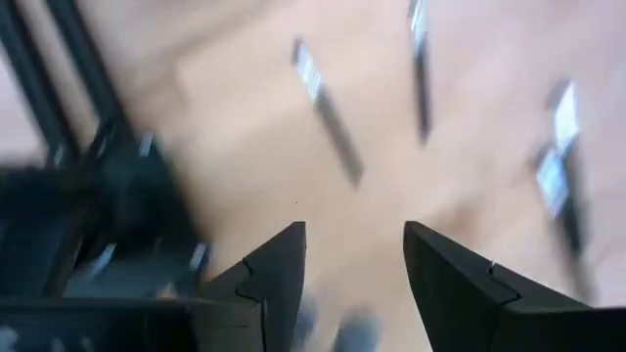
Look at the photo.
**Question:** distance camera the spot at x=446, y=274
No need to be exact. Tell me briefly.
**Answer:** The camera is 7 cm from the spot at x=446, y=274.

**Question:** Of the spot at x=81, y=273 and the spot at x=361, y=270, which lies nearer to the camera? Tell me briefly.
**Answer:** It looks like the spot at x=81, y=273 is nearer.

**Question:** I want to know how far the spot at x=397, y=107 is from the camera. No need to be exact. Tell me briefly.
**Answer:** Approximately 28 cm.

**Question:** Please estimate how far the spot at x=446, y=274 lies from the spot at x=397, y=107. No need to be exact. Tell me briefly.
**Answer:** Roughly 22 cm in a straight line.

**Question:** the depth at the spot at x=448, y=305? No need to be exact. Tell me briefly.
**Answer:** It's 7 cm away.

